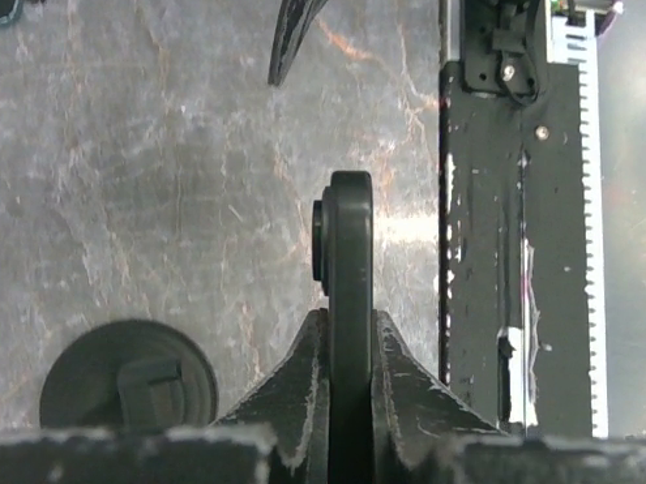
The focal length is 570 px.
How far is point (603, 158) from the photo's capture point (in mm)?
442

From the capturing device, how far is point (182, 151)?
41.8 centimetres

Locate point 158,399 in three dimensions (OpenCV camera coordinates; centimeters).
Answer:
(-10.7, 10.4, 37.7)

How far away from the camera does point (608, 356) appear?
1.372ft

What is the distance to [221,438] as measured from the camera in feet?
0.117

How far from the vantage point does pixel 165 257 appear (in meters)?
0.406

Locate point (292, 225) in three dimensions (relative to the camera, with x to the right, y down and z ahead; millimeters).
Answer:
(-21, -12, 417)

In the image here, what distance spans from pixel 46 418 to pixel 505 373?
1.047 feet

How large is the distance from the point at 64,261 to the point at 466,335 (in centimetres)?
29.0

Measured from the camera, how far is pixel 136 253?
0.405 m

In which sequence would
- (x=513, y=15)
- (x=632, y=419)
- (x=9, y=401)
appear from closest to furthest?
(x=9, y=401) < (x=632, y=419) < (x=513, y=15)

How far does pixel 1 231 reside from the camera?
15.74 inches

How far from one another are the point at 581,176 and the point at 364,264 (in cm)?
40.0

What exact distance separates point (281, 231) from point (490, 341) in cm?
17.6

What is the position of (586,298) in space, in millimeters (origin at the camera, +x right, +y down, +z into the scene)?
(205, 44, 423)

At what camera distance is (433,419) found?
77mm

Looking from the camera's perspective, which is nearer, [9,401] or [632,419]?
[9,401]

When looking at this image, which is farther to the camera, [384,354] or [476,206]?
[476,206]

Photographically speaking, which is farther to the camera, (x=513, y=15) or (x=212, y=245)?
(x=513, y=15)

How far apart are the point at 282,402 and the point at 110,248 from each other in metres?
0.348

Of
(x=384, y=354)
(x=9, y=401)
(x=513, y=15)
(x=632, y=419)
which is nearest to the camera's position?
(x=384, y=354)

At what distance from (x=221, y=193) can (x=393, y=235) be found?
0.130 m

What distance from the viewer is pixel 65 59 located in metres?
0.421
